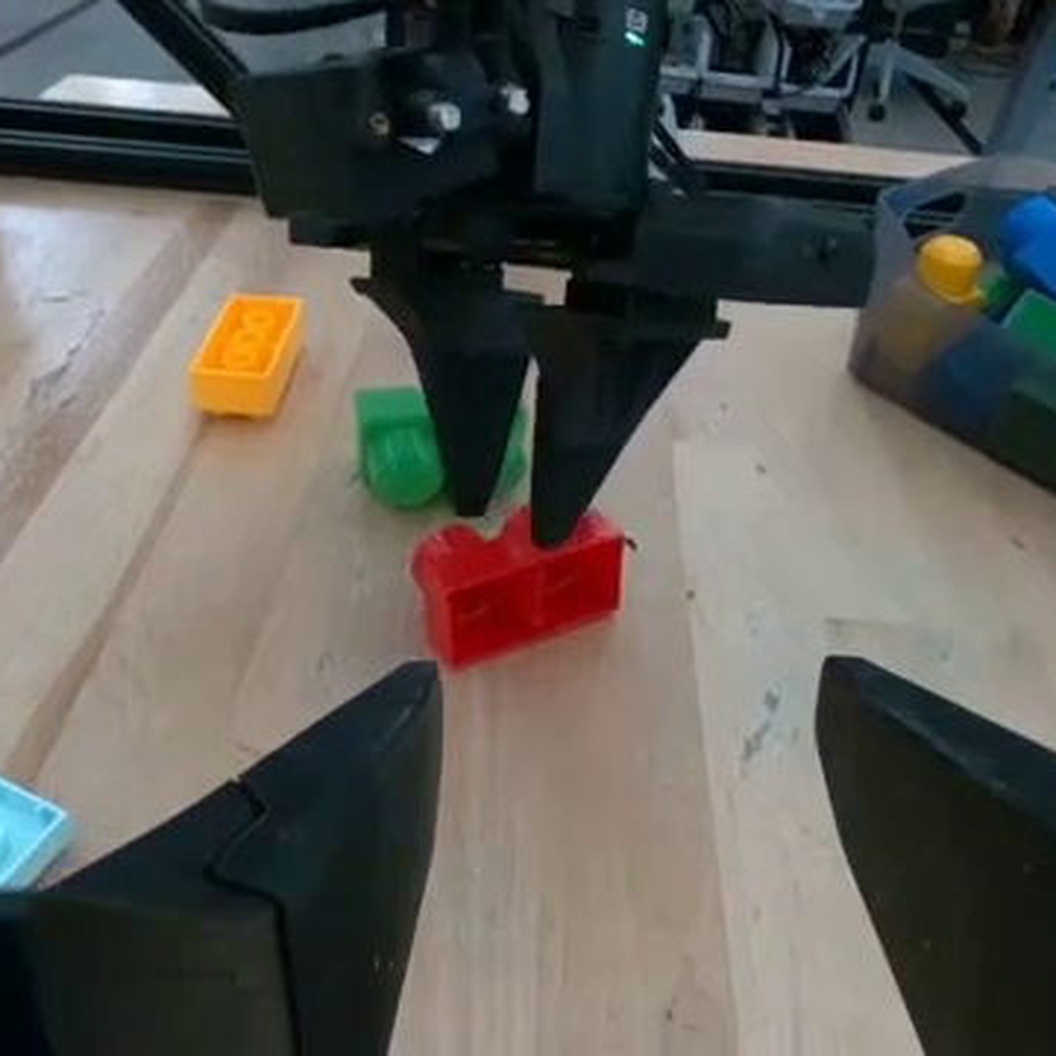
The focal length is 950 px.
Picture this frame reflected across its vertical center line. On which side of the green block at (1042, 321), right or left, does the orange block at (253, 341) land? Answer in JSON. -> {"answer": "right"}
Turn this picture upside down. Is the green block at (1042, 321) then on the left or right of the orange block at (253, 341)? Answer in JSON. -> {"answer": "left"}
